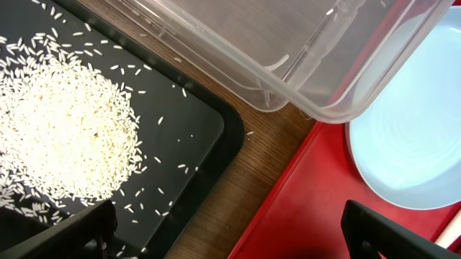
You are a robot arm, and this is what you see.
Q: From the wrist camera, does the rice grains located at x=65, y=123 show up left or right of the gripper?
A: Left!
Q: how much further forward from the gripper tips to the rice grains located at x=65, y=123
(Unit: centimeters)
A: It's 9.6 cm.
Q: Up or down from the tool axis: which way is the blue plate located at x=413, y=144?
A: Go down.
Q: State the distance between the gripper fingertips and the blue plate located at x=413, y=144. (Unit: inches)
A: It measures 9.1 in.
